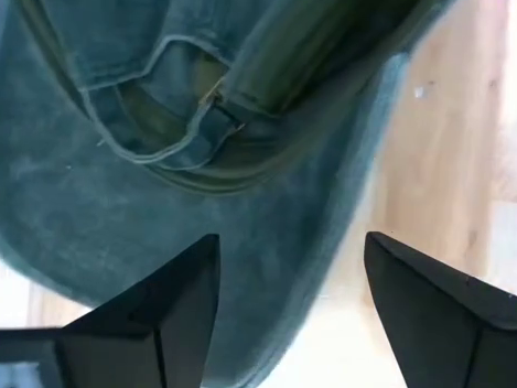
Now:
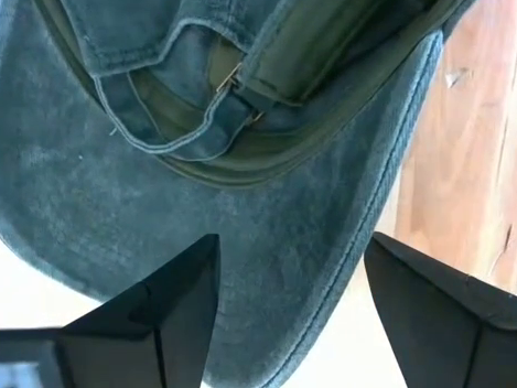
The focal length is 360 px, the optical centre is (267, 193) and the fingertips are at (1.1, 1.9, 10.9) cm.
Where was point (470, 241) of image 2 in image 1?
[440, 242]
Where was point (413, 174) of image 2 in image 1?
[388, 179]
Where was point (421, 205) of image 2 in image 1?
[394, 208]
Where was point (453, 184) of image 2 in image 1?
[424, 188]
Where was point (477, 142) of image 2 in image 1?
[445, 149]
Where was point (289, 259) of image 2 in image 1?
[270, 262]
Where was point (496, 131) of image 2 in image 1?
[461, 139]
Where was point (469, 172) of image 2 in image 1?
[438, 177]
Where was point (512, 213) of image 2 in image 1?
[477, 215]
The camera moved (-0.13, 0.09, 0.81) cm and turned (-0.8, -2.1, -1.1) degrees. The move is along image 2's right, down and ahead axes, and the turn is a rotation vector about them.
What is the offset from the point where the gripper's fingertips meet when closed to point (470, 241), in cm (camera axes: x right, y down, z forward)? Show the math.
Match in image 1: (440, 242)
Lens distortion: small
With the camera's turn undone = (440, 242) rotated by (0.8, 2.1, 1.1) degrees = (455, 241)
Disparity in x = 455 − 470 = -15 px
Pixels from centre = 455 − 267 = 188 px
Depth = (focal length × move right − pixels from centre × move ahead) ÷ disparity = (360 × (-0.13) − 188 × 0.81) ÷ (-15) = (-46.8 − 152.28) ÷ (-15) = -199.08 ÷ (-15) = 13.3 cm
Right of the camera = (x − centre x) × depth ÷ focal length = (470 − 267) × 13.3 ÷ 360 = 7.5 cm
Down from the camera = (y − centre y) × depth ÷ focal length = (241 − 193) × 13.3 ÷ 360 = 1.8 cm
Offset = (right, down, depth) − fingertips = (7.5, 1.8, 13.3) − (1.1, 1.9, 10.9) = (6.4, -0.1, 2.4) cm
Between the fingers? no
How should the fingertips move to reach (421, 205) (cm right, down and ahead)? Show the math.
Match in image 1: (394, 208)
Lens distortion: small
With the camera's turn undone = (394, 208) rotated by (0.8, 2.1, 1.1) degrees = (409, 206)
Disparity in x = 409 − 421 = -12 px
Pixels from centre = 409 − 267 = 142 px
Depth = (focal length × move right − pixels from centre × move ahead) ÷ disparity = (360 × (-0.13) − 142 × 0.81) ÷ (-12) = (-46.8 − 115.02) ÷ (-12) = -161.82 ÷ (-12) = 13.5 cm
Right of the camera = (x − centre x) × depth ÷ focal length = (421 − 267) × 13.5 ÷ 360 = 5.8 cm
Down from the camera = (y − centre y) × depth ÷ focal length = (205 − 193) × 13.5 ÷ 360 = 0.5 cm
Offset = (right, down, depth) − fingertips = (5.8, 0.5, 13.5) − (1.1, 1.9, 10.9) = (4.7, -1.4, 2.6) cm
Between the fingers? no
